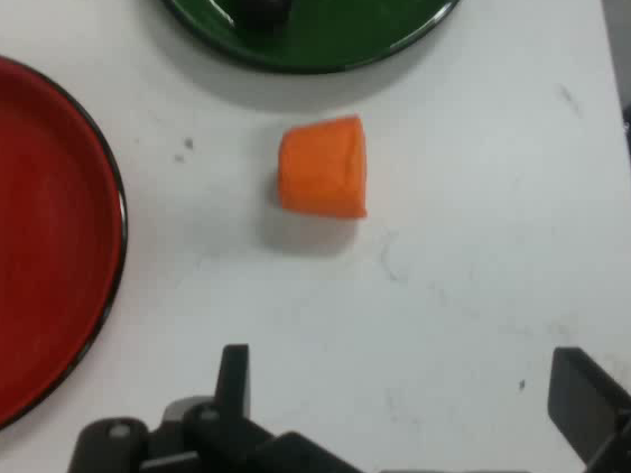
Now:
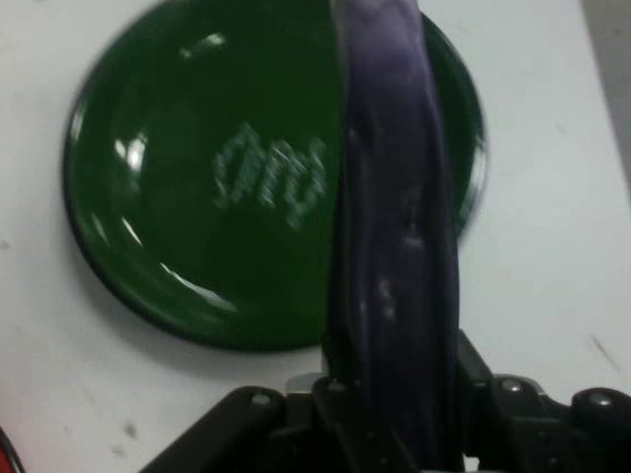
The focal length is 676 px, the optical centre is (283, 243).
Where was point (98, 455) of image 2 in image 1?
[162, 160]
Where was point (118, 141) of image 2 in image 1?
out of view
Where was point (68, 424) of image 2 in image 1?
[139, 136]
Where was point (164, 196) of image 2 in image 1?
out of view
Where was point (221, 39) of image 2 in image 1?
out of view
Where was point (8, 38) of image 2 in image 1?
out of view
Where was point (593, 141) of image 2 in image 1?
out of view
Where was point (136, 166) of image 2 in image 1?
out of view
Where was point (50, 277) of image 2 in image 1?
[126, 27]
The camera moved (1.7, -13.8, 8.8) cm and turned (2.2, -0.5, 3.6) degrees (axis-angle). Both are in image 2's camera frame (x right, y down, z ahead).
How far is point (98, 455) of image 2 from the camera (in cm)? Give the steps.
Same point in image 1: (162, 160)
Lens distortion: small
With the camera's turn undone = (162, 160) rotated by (-2.2, 0.5, -3.6) degrees = (164, 194)
Parallax in y = 194 - 455 = -261 px
Pixels from centre = 194 - 243 = -49 px
Depth = (focal length * move down - pixels from centre * move ahead) / parallax = (676 * (-13.8) - (-49) * 8.8) / (-261) = (-9328.8 - (-431.2)) / (-261) = -8897.6 / (-261) = 34.1 cm
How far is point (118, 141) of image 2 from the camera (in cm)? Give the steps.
Same point in image 1: out of view, so can't triangulate
Depth ~ 37.8 cm
